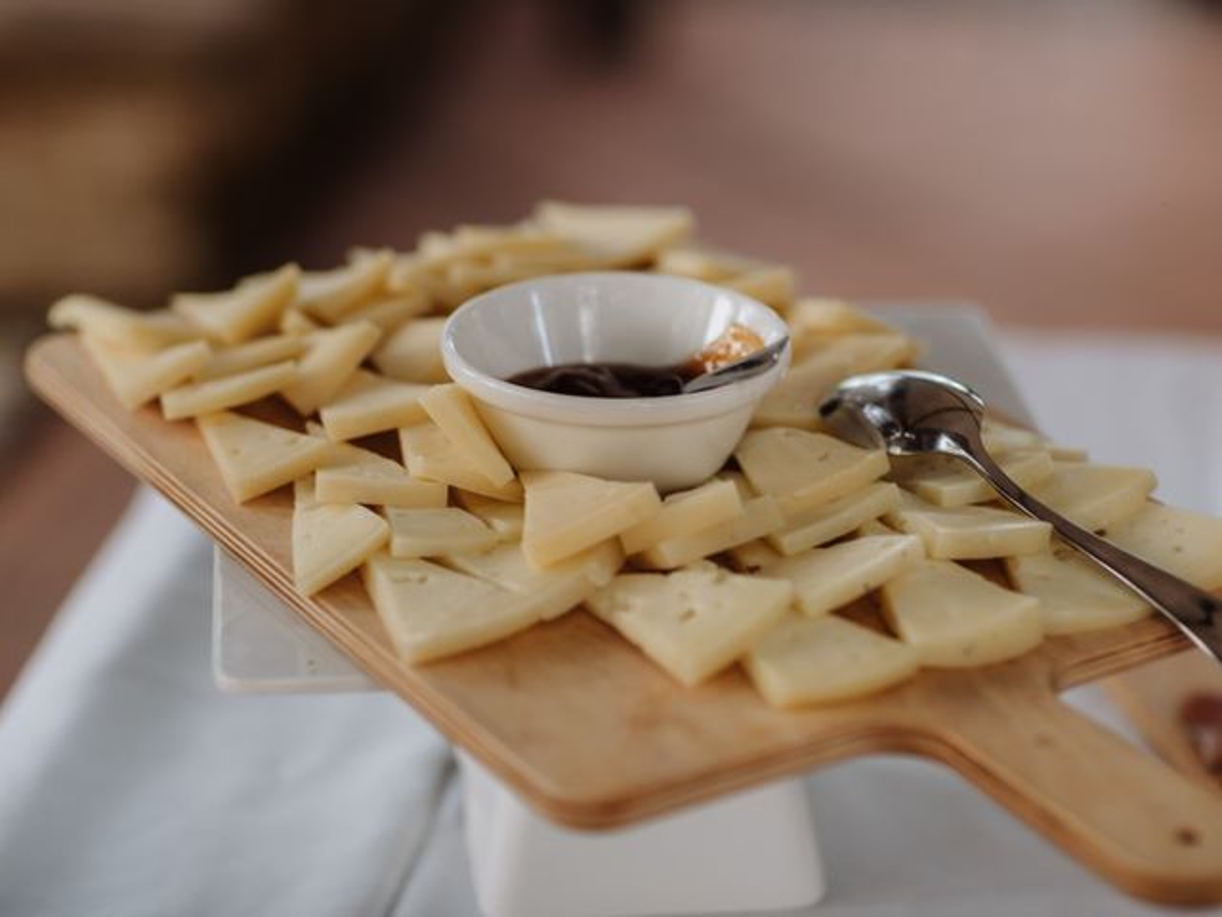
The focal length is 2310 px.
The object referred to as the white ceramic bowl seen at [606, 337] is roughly 9 centimeters long.
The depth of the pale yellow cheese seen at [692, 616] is 56 centimeters.
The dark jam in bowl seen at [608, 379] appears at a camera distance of 64 centimeters.
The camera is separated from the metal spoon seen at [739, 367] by 62 centimeters.
